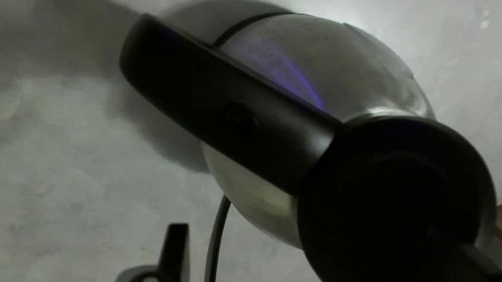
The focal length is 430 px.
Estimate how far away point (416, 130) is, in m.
0.191
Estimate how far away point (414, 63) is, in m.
0.425
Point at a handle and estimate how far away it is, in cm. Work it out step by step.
Position in the image: (258, 124)
Endpoints: (199, 138), (243, 65)
Size in the image = sqrt((243 - 199)^2 + (138 - 65)^2) = 85 px
Physical size: about 3.9 cm
Distance from the camera = focal length * physical size / size in the image = 430 * 3.9 / 85 = 19.7 cm
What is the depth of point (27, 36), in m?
0.374
